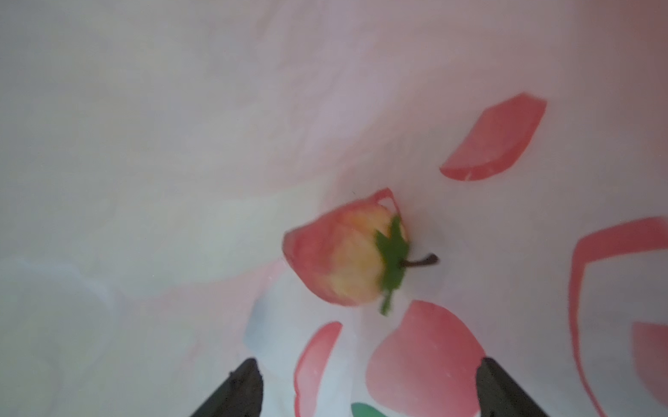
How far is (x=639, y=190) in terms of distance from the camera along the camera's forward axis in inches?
3.21

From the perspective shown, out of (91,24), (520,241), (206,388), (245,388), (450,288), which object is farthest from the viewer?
(91,24)

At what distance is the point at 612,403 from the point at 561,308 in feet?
0.099

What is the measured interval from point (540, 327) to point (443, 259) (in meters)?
0.049

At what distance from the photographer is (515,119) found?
0.374 feet

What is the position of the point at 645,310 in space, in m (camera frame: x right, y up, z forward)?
(0.099, -0.030, 0.079)

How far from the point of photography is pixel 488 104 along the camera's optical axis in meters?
0.124

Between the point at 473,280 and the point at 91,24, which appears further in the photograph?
the point at 91,24

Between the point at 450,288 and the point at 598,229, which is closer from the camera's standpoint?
the point at 598,229

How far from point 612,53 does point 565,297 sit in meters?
0.083

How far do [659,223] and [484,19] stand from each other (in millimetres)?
105

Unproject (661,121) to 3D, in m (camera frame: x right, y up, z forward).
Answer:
(0.103, 0.026, 0.078)

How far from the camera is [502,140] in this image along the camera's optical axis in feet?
0.388

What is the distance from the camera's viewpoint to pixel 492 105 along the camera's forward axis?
123mm

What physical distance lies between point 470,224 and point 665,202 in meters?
0.066

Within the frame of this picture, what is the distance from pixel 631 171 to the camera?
0.274 feet

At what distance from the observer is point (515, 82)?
0.115 meters

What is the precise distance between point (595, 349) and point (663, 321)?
0.022 metres

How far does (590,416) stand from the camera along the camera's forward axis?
9.0 cm

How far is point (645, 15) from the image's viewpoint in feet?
0.269

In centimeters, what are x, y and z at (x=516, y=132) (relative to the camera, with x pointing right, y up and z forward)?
(7.8, 3.0, 11.3)

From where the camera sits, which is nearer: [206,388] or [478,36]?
[478,36]

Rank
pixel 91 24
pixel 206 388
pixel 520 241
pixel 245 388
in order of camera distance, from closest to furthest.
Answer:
pixel 245 388, pixel 520 241, pixel 206 388, pixel 91 24
